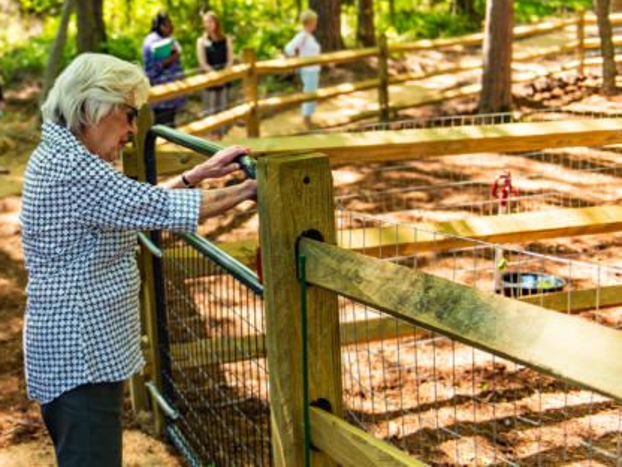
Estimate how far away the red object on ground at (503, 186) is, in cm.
493.6
